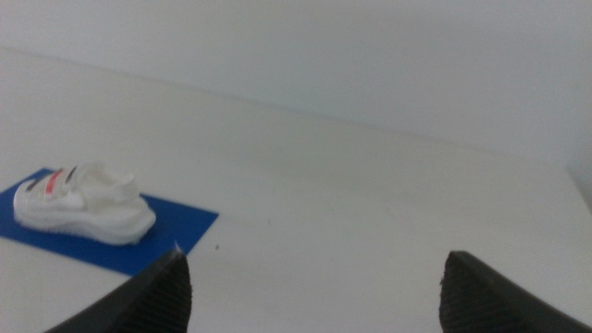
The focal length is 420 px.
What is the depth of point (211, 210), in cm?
41.6
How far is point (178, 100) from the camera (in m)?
0.62
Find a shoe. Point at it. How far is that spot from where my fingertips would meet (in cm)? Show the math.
Where the fingertips would meet: pixel (319, 277), depth ≈ 11.9 cm
Shoe: pixel (83, 202), depth ≈ 34.1 cm
Forward = object depth - fingertip depth = 34.1 - 11.9 = 22.2 cm
Right of the fingertips ≈ -17.9 cm
Down from the fingertips ≈ -0.2 cm
Total distance = √(forward² + right² + down²) = √(22.2² + (-17.9)² + (-0.2)²) = 28.5 cm
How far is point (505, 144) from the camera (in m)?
0.60
